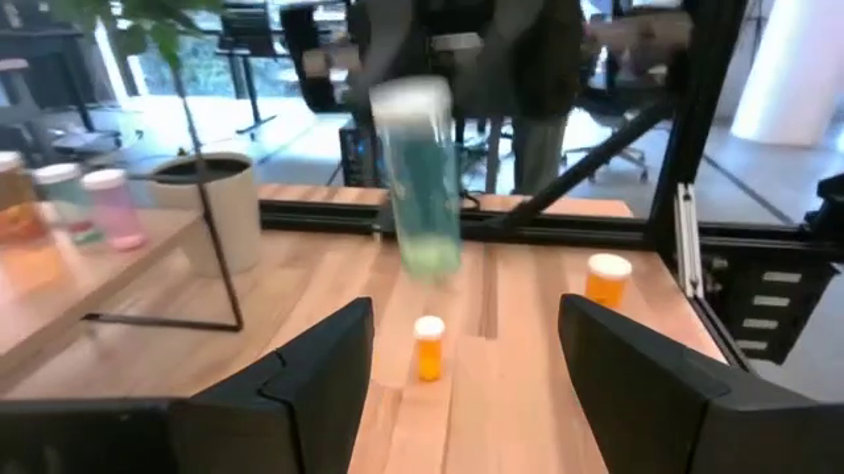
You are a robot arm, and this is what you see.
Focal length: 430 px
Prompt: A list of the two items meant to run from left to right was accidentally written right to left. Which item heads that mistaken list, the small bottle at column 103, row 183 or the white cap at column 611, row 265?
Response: The white cap

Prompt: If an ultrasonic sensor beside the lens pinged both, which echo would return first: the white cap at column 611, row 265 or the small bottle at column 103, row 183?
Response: The small bottle

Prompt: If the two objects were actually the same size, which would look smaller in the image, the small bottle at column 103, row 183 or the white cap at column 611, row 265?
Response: The white cap

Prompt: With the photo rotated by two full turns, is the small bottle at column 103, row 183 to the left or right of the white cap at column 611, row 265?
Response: Left

